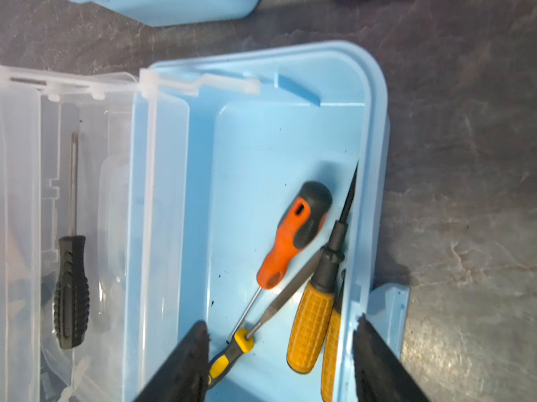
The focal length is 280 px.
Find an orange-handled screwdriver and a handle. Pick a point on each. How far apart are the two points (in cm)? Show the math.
Orange-handled screwdriver: pixel (300, 224), depth ≈ 18.3 cm
Handle: pixel (311, 320), depth ≈ 18.4 cm
Offset in the image plane ≈ 6.0 cm
Depth offset = 18.4 − 18.3 = 0.1 cm
Total distance = √(offset in the image plane² + depth offset²) = √(6.0² + 0.1²) = 6.0 cm
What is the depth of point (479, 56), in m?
0.15
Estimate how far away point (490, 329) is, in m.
0.15
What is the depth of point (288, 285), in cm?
21.0
